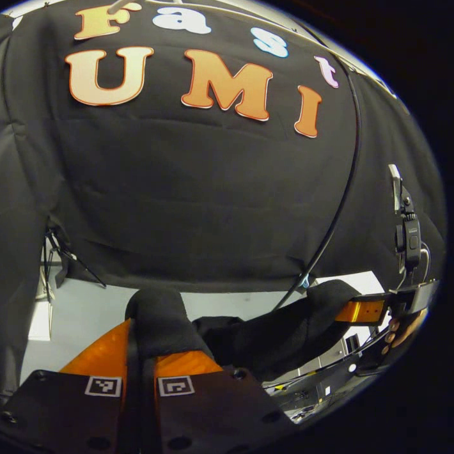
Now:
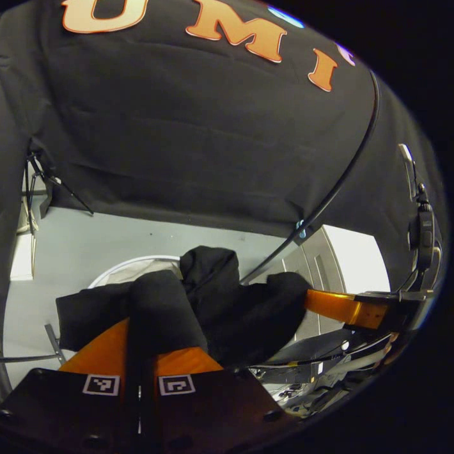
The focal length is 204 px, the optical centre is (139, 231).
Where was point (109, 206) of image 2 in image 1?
[120, 279]
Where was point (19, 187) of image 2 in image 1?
[38, 258]
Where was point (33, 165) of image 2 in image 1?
[51, 241]
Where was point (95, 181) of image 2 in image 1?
[108, 255]
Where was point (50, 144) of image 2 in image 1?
[65, 220]
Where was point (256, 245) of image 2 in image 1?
[261, 302]
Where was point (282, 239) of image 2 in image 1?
[285, 292]
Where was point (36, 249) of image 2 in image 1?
[53, 315]
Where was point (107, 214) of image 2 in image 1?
[118, 286]
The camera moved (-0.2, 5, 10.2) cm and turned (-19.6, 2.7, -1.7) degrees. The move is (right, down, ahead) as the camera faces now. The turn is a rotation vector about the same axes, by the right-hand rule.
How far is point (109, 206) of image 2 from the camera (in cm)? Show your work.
Match in image 1: (120, 279)
Lens distortion: too large to triangulate
Depth ≈ 114.3 cm
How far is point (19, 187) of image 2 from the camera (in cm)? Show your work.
Match in image 1: (38, 258)
Lens distortion: too large to triangulate
Depth ≈ 81.6 cm
